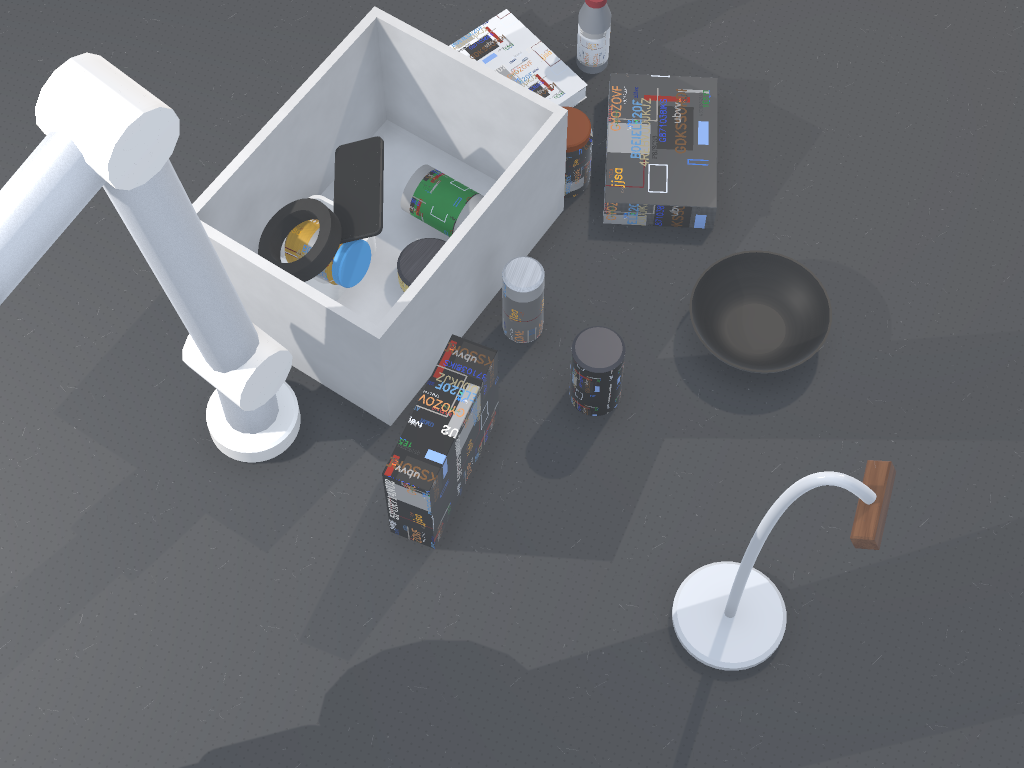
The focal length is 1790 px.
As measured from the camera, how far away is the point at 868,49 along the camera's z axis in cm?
256.2

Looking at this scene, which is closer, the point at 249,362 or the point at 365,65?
the point at 249,362

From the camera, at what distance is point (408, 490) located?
81.32 inches

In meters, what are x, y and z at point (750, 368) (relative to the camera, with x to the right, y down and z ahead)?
(0.305, -0.020, 2.284)

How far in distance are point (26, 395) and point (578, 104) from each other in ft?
2.803

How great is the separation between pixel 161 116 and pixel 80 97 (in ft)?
0.238

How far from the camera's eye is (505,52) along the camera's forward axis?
252.3 centimetres

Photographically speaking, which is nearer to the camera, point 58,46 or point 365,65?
point 365,65

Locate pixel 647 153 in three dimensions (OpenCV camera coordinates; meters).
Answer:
(0.183, -0.311, 2.412)

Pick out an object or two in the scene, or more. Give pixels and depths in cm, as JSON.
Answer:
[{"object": "phone", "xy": [359, 188], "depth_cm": 226.3}]

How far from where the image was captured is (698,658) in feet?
6.918

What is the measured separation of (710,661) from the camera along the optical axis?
6.900 feet

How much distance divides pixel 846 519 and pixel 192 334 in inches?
32.63

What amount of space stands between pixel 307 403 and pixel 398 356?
0.184 m

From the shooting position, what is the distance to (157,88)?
2529 mm

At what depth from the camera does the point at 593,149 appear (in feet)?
8.128

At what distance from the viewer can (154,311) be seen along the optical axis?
7.717ft
